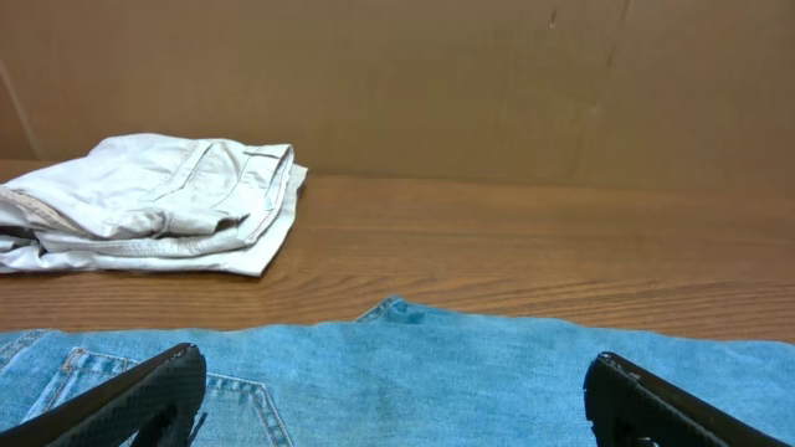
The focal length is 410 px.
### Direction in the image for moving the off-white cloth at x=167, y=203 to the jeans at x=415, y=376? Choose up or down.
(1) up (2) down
(2)

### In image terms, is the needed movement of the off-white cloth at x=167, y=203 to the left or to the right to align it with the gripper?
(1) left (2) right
(2)

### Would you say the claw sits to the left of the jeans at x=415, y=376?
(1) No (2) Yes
(2)

